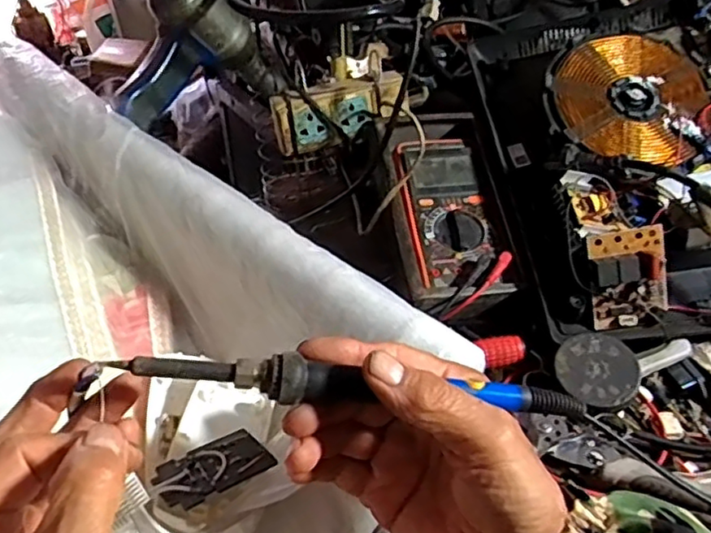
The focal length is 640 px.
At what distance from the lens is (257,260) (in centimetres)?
42.2

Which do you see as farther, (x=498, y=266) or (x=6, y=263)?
(x=498, y=266)

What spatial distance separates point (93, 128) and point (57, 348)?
0.200m

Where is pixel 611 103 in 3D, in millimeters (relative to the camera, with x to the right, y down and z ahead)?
(233, -149, 581)

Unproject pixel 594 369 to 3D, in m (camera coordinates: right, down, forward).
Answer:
(0.169, 0.073, 0.451)

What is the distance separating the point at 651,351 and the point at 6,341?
0.443 m

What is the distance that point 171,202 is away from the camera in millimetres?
466

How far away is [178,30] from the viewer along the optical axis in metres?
0.544

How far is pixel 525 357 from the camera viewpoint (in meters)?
0.491

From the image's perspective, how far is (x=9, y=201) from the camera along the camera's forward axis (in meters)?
0.480

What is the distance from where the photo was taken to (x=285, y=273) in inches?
16.21

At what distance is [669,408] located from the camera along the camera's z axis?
47.7 cm

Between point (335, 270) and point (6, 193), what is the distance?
10.66 inches

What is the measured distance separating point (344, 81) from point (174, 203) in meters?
0.242

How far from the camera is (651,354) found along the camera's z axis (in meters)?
0.473

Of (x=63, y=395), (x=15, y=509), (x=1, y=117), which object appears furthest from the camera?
(x=1, y=117)

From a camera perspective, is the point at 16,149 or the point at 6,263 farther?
the point at 16,149

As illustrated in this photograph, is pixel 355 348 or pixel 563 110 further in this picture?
pixel 563 110

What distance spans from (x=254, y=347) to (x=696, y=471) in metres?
0.314

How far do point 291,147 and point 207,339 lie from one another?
0.755 ft

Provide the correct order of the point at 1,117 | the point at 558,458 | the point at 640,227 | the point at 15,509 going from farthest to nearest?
the point at 1,117 → the point at 640,227 → the point at 558,458 → the point at 15,509

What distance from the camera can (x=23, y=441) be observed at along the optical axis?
0.246 meters

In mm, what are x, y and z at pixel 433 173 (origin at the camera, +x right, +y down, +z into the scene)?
(73, -87, 599)
